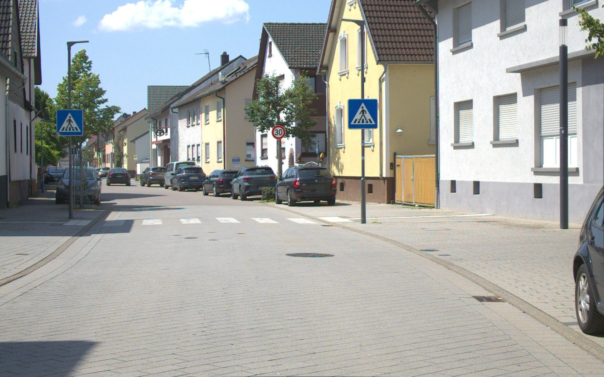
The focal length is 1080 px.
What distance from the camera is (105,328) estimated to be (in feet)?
32.4

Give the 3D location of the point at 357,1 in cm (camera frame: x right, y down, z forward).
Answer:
(229, -727, 4301)

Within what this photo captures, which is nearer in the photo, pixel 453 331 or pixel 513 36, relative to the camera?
pixel 453 331

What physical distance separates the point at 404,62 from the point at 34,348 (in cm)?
3128

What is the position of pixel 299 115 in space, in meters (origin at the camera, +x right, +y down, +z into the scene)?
(-0.02, -3.00, 47.10)

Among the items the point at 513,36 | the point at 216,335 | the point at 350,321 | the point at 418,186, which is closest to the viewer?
the point at 216,335

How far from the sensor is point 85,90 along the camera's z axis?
3832 centimetres

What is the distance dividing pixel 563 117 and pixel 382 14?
15186 millimetres

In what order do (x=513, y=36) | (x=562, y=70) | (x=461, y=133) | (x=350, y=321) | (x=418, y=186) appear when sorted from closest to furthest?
(x=350, y=321) → (x=562, y=70) → (x=513, y=36) → (x=461, y=133) → (x=418, y=186)

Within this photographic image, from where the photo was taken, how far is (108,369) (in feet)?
25.7

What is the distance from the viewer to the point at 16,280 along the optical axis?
14.3 m

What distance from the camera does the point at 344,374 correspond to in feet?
25.1

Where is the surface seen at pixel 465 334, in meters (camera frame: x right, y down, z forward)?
(1.48, 1.33, 9.62)

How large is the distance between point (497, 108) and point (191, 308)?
20428 millimetres

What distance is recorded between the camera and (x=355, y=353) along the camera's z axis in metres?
8.44

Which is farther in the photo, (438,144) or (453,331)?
(438,144)

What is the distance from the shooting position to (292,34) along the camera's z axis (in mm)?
56039

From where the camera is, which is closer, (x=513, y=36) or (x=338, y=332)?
(x=338, y=332)

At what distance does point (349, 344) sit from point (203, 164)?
202 ft

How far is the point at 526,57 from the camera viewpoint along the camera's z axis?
27892 millimetres

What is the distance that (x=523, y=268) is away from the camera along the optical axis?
15.1 m

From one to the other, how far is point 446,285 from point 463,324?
3222 mm

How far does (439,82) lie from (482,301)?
27.9 m
